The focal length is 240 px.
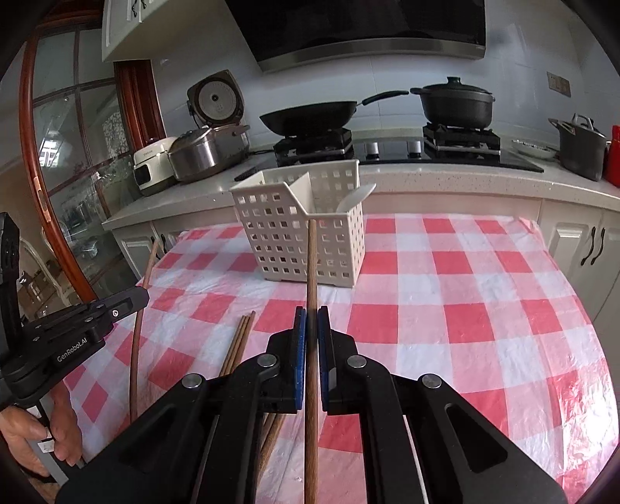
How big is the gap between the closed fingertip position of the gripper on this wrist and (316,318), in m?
0.015

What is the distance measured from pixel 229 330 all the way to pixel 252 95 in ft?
3.387

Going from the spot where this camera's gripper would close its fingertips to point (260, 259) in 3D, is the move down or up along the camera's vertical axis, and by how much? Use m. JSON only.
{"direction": "up", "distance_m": 0.032}

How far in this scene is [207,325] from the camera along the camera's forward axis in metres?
0.293

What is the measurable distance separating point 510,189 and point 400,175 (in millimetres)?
238

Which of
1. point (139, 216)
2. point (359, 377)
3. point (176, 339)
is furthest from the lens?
point (139, 216)

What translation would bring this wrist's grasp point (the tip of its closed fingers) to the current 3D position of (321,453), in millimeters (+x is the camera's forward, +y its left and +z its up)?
(14, -7, -121)

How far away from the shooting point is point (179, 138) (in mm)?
709

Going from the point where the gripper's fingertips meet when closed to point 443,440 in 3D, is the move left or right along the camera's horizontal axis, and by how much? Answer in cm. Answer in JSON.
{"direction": "right", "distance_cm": 3.3}

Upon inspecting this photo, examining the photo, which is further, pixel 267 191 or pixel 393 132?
pixel 393 132

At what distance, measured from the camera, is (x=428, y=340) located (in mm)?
215

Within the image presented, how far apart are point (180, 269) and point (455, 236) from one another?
527 mm

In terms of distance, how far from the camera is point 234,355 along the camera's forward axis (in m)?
0.241

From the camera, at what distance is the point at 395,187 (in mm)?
413

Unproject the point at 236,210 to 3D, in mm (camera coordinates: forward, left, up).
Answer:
(568, 187, 115)

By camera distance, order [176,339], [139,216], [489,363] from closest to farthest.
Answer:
1. [489,363]
2. [176,339]
3. [139,216]

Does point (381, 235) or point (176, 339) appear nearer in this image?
point (176, 339)

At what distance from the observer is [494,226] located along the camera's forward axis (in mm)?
359

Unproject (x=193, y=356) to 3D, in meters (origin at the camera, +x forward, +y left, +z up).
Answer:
(0.249, 0.145, -0.122)

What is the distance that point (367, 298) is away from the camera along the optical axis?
28.7cm

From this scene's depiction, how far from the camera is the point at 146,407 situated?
0.187 meters

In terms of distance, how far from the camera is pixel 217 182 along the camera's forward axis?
0.637 meters

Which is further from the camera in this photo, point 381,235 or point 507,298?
point 381,235

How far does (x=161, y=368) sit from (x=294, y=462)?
0.667 ft

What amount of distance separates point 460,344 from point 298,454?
18.5 centimetres

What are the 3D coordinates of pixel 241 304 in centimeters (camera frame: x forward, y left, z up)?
(31.9, 9.6, -6.6)

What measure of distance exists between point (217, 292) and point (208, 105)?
943 millimetres
